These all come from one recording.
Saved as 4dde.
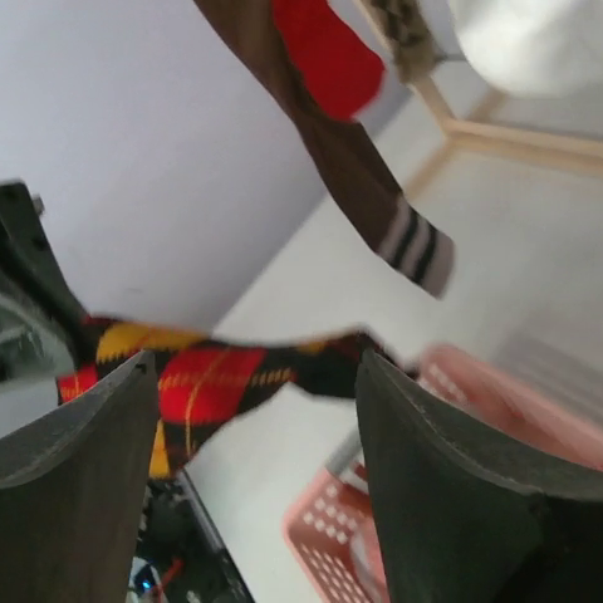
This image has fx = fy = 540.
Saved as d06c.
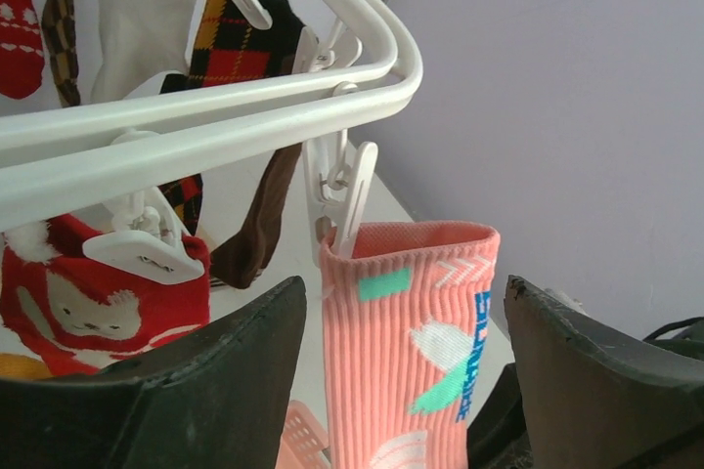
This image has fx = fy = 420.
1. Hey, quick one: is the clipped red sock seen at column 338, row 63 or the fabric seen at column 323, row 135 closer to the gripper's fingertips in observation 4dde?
fabric
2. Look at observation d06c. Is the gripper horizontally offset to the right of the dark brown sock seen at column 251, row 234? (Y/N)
Y
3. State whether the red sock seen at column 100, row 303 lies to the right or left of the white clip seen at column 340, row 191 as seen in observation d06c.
left
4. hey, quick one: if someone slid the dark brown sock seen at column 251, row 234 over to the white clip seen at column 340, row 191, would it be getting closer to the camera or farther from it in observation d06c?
closer
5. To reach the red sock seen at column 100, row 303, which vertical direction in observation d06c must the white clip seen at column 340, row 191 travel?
down
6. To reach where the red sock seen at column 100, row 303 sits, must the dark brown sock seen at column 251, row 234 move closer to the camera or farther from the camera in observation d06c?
closer
